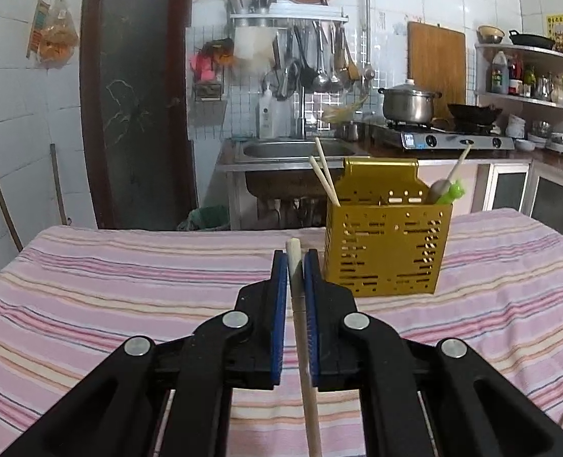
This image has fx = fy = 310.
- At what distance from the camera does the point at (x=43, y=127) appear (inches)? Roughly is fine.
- It's about 52 inches away.
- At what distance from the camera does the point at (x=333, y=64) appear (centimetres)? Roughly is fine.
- About 140 centimetres from the camera.
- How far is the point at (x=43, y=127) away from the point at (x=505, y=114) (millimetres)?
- I get 2896 millimetres.
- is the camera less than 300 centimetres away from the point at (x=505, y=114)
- yes
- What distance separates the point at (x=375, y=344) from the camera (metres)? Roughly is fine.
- Depth: 0.07 metres.
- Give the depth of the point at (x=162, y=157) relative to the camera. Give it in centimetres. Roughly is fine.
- Somewhere near 159 centimetres.
